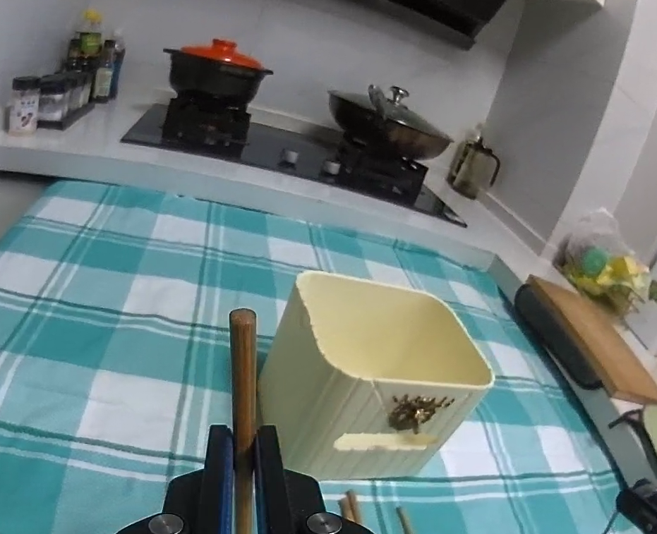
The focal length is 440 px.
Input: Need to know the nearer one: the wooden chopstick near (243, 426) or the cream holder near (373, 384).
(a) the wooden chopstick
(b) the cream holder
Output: (a) the wooden chopstick
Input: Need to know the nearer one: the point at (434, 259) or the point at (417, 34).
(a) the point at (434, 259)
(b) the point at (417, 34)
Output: (a) the point at (434, 259)
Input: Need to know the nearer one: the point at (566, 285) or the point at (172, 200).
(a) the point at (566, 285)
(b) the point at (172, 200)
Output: (b) the point at (172, 200)
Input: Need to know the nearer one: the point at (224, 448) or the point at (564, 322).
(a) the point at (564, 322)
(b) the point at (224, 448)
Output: (b) the point at (224, 448)
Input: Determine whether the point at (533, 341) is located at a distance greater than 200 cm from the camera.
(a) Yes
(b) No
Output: (b) No
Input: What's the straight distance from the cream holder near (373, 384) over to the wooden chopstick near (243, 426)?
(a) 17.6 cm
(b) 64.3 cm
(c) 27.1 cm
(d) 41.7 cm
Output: (a) 17.6 cm
